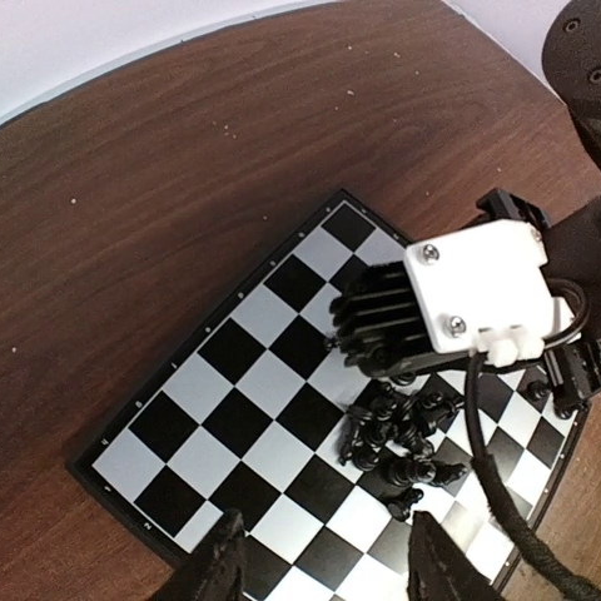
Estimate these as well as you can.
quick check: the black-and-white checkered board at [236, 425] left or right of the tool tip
left
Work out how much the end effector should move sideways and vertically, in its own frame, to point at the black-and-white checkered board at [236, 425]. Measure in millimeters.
left 55 millimetres / down 74 millimetres
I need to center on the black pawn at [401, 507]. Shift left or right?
right
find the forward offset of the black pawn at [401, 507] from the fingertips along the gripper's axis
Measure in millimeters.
about 102 millimetres
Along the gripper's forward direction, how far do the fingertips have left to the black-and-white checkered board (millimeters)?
about 129 millimetres
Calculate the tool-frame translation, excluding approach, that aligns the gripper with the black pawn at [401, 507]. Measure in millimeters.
right 44 millimetres / down 117 millimetres
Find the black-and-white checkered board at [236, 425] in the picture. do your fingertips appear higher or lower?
lower
